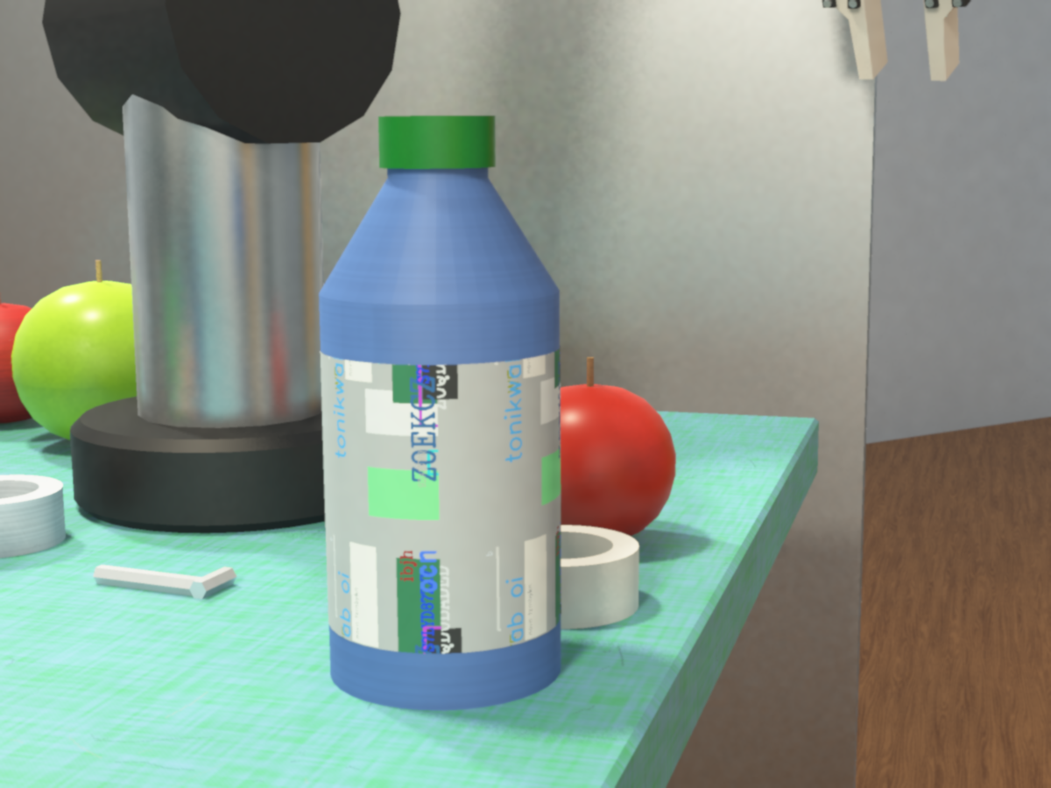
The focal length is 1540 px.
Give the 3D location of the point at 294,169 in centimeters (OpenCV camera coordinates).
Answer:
(-8.7, -8.4, 57.9)

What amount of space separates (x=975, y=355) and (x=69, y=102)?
3815mm

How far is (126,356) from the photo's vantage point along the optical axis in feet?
2.27

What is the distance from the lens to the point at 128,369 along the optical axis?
69.1 centimetres

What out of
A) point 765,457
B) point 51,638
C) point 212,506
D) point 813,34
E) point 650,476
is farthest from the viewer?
point 813,34

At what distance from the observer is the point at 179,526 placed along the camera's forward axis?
0.56 m

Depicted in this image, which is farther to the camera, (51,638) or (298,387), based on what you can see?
(298,387)

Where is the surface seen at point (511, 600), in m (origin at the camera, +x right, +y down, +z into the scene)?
(-0.004, 0.052, 0.390)

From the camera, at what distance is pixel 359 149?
1.03 metres

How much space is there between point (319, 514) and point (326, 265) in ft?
1.64

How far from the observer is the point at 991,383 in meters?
4.58

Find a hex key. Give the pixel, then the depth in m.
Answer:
[165, 580], 0.489 m

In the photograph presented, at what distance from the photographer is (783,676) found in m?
1.01

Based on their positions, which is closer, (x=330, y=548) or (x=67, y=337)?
(x=330, y=548)

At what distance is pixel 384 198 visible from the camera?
39.0 cm

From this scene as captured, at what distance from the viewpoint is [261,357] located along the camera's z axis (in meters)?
0.58

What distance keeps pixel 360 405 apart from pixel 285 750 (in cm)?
8.5

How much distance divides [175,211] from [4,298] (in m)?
0.61
